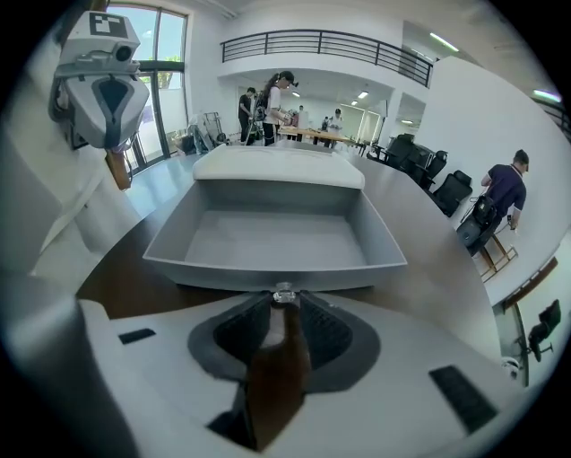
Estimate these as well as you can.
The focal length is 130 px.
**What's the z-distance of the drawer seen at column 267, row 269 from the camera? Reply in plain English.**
0.112m, roughly.

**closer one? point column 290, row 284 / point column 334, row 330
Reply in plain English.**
Point column 334, row 330 is in front.

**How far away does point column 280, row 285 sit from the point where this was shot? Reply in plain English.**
0.121m or so.

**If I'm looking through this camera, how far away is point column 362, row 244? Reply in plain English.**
Its depth is about 0.174m.

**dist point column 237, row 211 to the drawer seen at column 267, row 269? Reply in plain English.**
Around 0.129m.

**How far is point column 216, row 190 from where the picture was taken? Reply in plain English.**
I'd estimate 0.181m.

